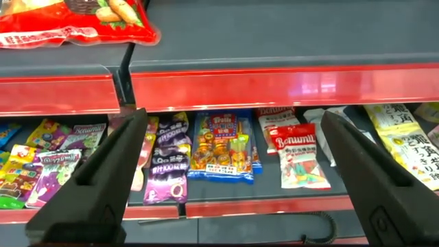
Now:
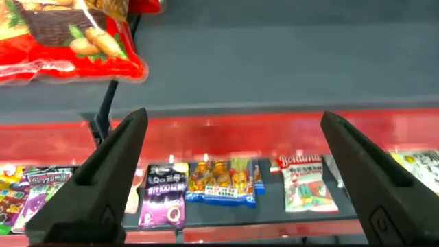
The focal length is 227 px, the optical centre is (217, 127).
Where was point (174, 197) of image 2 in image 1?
[177, 176]
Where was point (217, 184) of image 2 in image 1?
[217, 163]
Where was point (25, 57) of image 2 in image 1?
[58, 24]
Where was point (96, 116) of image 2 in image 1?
[117, 70]
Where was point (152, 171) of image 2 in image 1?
[156, 153]
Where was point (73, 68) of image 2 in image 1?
[97, 34]
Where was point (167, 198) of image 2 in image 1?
[170, 176]
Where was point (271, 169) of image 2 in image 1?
[268, 151]
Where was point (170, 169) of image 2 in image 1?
[173, 151]
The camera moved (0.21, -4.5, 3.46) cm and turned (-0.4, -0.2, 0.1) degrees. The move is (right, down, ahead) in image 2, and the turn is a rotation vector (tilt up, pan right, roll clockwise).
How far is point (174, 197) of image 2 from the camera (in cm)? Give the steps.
Match in image 1: (177, 176)
Lens distortion: small
With the camera's turn undone = (177, 176) rotated by (0.4, 0.2, -0.1) degrees = (178, 174)
Parallax in y = 174 − 197 = -23 px
Pixels from centre = 174 − 127 = 47 px
Depth = (focal length × move down − pixels from centre × move ahead) / parallax = (227 × (-4.5) − 47 × 3.46) / (-23) = (-1021.5 − 162.62) / (-23) = -1184.12 / (-23) = 51.5 cm
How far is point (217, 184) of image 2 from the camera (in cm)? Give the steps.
Match in image 1: (217, 163)
Lens distortion: small
With the camera's turn undone = (217, 163) rotated by (0.4, 0.2, -0.1) degrees = (218, 161)
Parallax in y = 161 − 184 = -23 px
Pixels from centre = 161 − 127 = 34 px
Depth = (focal length × move down − pixels from centre × move ahead) / parallax = (227 × (-4.5) − 34 × 3.46) / (-23) = (-1021.5 − 117.64) / (-23) = -1139.14 / (-23) = 49.5 cm
